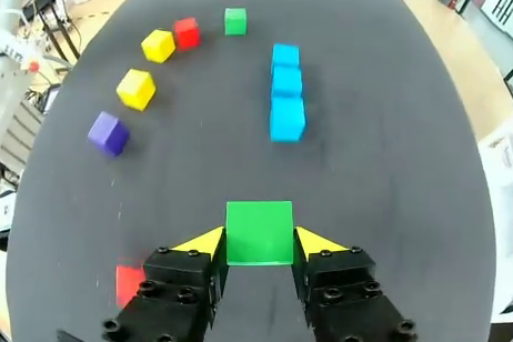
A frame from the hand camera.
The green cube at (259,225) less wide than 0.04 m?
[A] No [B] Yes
B
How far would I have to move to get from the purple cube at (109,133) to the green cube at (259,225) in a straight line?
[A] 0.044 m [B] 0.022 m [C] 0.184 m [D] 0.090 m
C
